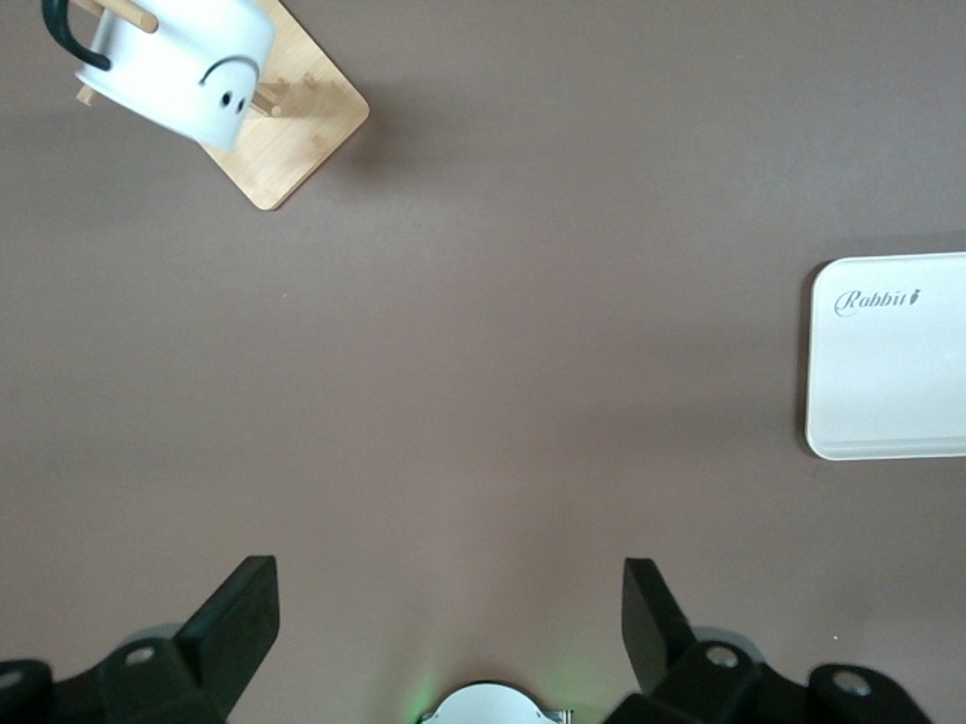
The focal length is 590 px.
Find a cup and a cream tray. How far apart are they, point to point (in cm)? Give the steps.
Cup: at (189, 68), depth ≈ 33.8 cm
Cream tray: at (891, 364), depth ≈ 62.7 cm
Gap in the image plane ≈ 63.3 cm
Depth gap = 62.7 - 33.8 = 28.9 cm
Distance = √(gap in the image plane² + depth gap²) = √(63.3² + 28.9²) = 69.6 cm
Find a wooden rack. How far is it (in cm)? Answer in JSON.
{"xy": [295, 127], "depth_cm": 60.5}
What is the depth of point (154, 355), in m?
0.664
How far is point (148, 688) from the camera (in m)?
0.095
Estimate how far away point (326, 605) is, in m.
0.710
